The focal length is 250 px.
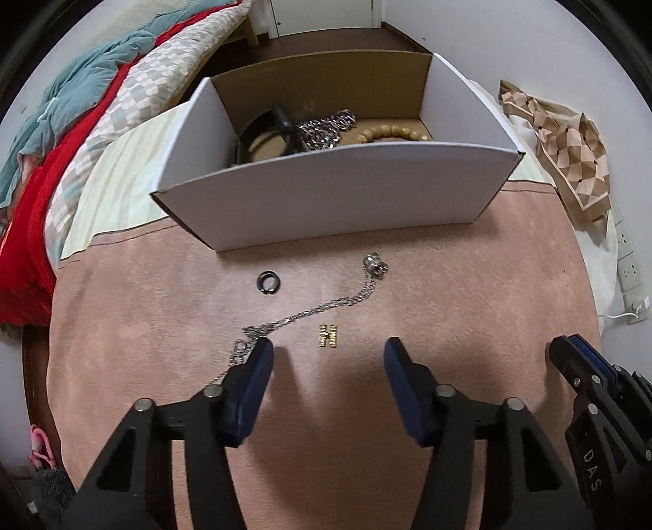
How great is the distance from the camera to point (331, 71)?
5.60 inches

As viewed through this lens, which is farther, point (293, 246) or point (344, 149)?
point (293, 246)

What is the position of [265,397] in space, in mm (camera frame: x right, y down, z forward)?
(-35, 68, 126)

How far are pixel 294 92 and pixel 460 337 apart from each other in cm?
21.1

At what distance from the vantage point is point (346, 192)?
0.11 m

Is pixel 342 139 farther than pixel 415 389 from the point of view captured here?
Yes

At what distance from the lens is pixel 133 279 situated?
0.516 ft

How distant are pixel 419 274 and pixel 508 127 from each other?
104 mm

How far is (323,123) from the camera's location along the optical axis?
0.593 ft

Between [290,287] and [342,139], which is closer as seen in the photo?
[290,287]

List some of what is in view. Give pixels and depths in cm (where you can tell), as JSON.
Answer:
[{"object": "gold clasp", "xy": [328, 336], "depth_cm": 13.5}, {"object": "silver chain", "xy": [309, 314]}, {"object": "white box", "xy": [334, 195], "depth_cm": 11.5}, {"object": "pink blanket", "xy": [326, 407], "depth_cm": 12.2}]

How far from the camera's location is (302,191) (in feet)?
0.36

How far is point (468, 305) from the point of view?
134 millimetres

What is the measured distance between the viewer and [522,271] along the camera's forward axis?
0.14 meters

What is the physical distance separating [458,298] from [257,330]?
12.1cm

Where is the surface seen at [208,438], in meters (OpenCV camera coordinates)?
(-0.033, 0.045, 0.053)

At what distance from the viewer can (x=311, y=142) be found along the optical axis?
17.8cm

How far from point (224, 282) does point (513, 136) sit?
18.9 centimetres
